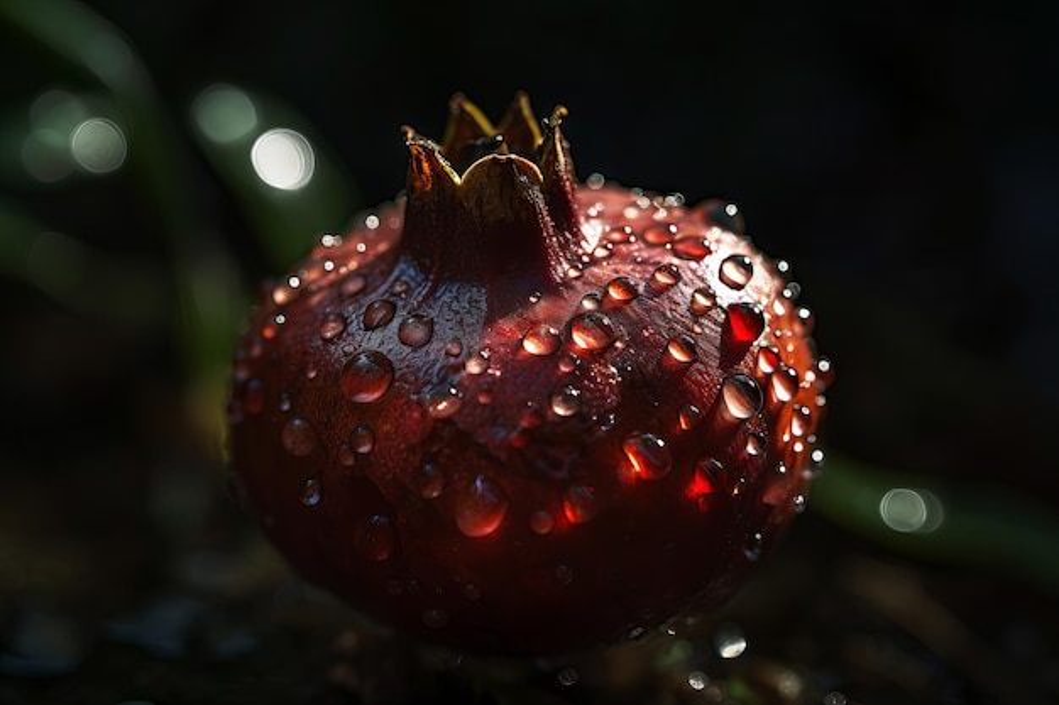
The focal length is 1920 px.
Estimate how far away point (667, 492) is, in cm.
27.0
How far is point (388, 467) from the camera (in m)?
0.271
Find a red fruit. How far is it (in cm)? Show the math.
Pixel: (525, 399)
Edges: (230, 409), (819, 394)
Size in the image = sqrt((819 - 230)^2 + (409 - 394)^2) = 589 px
Physical size: about 8.5 cm
Distance from the camera = focal length * physical size / size in the image = 1920 * 8.5 / 589 = 27.7 cm
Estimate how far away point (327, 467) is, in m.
0.278
